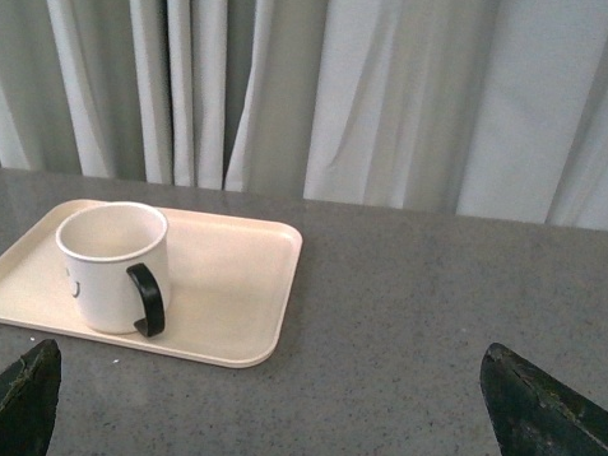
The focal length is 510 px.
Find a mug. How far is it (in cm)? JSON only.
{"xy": [111, 243], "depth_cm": 47.4}
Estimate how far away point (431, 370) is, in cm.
41.4
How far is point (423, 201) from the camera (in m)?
0.643
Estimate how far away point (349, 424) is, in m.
0.369
